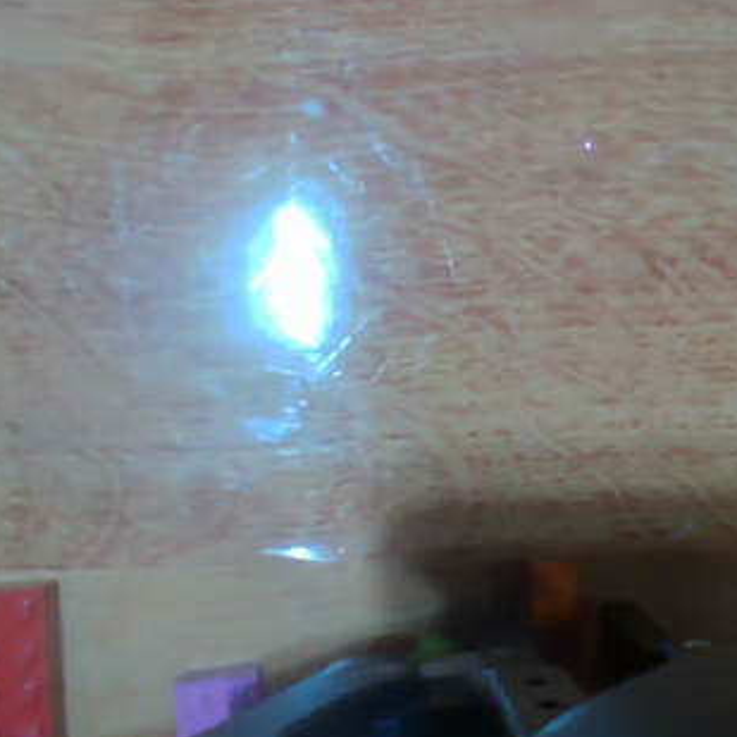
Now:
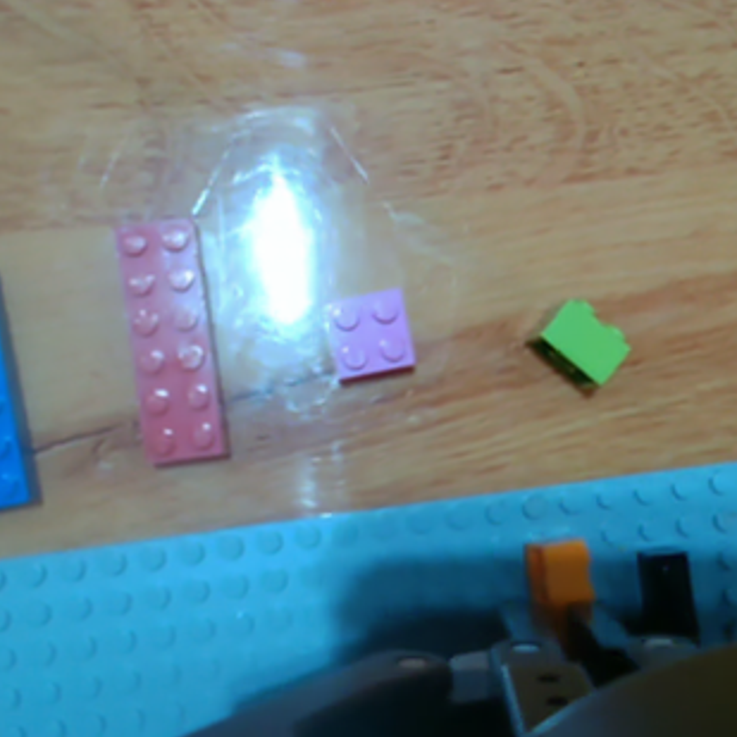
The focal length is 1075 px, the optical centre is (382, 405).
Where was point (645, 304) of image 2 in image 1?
hidden
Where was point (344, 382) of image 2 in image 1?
out of view
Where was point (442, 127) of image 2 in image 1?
[322, 491]
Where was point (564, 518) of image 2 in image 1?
out of view
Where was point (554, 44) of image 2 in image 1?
[446, 412]
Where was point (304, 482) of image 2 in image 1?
out of view
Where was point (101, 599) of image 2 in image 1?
out of view
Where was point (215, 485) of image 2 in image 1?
out of view
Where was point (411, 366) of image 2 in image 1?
out of view
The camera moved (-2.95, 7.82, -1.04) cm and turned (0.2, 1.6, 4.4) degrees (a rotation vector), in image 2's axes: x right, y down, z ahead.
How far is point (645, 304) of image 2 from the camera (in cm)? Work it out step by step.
Same point in image 1: hidden, so can't triangulate
Depth by eye ≈ 23.1 cm
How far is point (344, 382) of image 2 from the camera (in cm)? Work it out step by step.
Same point in image 1: out of view, so can't triangulate
Depth by eye ≈ 22.5 cm
